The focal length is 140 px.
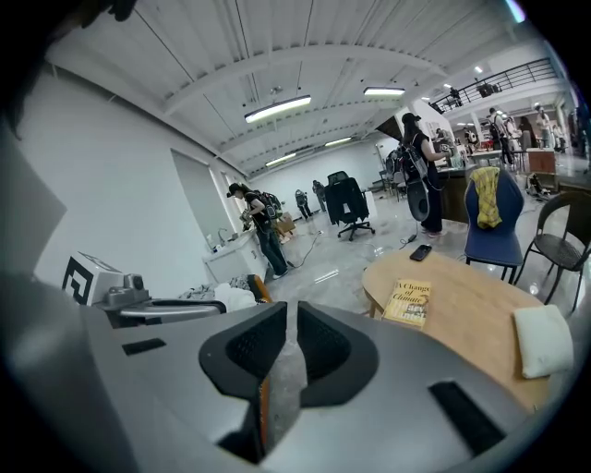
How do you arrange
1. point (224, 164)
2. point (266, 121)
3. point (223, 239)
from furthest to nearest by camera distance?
point (224, 164), point (266, 121), point (223, 239)

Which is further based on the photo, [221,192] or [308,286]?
[221,192]

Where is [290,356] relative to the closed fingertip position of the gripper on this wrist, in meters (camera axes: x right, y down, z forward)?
(-0.032, 0.832, 0.720)

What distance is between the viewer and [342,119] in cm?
344.5

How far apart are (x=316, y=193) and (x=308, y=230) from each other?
1.64 metres

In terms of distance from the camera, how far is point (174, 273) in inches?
37.37

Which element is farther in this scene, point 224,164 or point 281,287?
point 224,164

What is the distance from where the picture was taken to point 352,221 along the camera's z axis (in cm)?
216.7

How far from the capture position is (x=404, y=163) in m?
1.20

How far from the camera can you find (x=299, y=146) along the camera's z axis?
4.32 m

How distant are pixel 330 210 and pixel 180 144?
269.7cm

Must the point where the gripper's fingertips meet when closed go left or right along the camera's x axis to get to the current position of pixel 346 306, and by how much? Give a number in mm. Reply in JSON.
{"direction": "right", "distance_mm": 448}

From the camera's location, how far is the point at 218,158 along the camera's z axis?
10.124 ft

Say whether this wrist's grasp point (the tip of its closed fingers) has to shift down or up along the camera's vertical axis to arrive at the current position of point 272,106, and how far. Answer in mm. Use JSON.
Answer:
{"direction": "up", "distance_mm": 2116}

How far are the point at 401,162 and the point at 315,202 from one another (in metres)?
3.68

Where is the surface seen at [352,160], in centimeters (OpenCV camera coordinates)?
(208.9, -275.6, 458.7)

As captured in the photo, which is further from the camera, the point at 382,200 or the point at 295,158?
the point at 295,158

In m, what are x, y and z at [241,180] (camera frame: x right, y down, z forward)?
(-1.892, -1.893, 4.503)

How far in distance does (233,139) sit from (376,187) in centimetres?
500.6

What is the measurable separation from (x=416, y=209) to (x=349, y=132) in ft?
14.95

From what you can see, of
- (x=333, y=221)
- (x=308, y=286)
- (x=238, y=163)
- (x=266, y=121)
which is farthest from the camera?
(x=238, y=163)

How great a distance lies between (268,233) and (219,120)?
2.29 m

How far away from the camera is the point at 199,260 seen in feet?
4.49

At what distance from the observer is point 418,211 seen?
4.063 feet

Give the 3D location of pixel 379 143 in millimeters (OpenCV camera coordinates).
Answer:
(3244, -3553, 4381)

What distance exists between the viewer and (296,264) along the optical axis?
222.1 centimetres

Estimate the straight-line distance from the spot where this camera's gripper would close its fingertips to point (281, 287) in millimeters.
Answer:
1776
